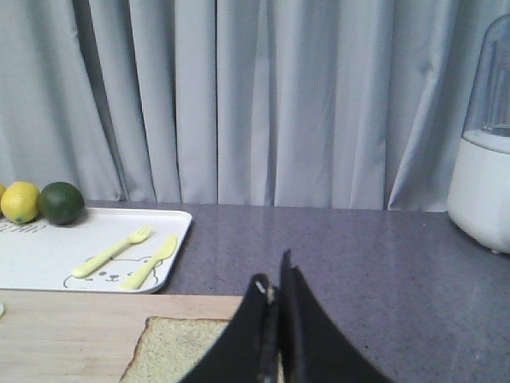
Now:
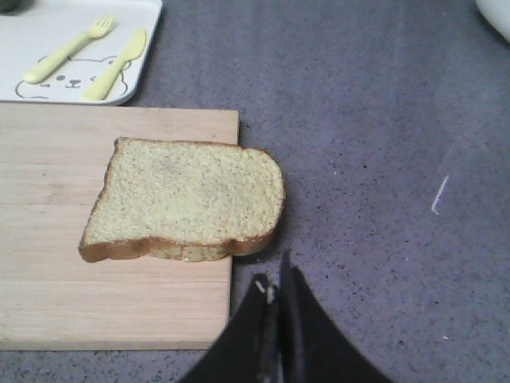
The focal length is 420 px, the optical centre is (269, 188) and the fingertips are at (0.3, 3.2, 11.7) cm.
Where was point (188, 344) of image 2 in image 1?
out of view
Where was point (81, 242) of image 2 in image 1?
out of view
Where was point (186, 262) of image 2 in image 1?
out of view
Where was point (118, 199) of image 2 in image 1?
[145, 367]
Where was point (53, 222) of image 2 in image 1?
out of view
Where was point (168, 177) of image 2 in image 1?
[189, 349]
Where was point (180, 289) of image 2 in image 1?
out of view
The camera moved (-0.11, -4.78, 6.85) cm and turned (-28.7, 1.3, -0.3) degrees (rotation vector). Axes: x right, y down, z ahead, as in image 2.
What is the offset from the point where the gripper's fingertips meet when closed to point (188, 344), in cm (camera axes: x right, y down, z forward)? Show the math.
Same point in image 1: out of view, so can't triangulate
Depth by eye ≈ 26.8 cm
Right of the camera = (x − centre x) × depth ÷ focal length = (188 − 269) × 26.8 ÷ 420 = -5.2 cm
Down from the camera = (y − centre y) × depth ÷ focal length = (344 − 188) × 26.8 ÷ 420 = 10.0 cm
From the fingertips = (right, down, depth) − fingertips = (-5.2, 10.0, 26.8) − (0.3, 3.2, 11.7) = (-5.5, 6.8, 15.1) cm
Would the fingertips close on that exact spot? no
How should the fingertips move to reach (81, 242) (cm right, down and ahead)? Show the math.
Same point in image 1: out of view, so can't triangulate
Depth by eye ≈ 29.1 cm
Right of the camera ≈ -12.9 cm
Down from the camera ≈ 3.6 cm
From the fingertips = (right, down, depth) − fingertips = (-12.9, 3.6, 29.1) − (0.3, 3.2, 11.7) = (-13.2, 0.4, 17.4) cm
Would the fingertips close on that exact spot? no
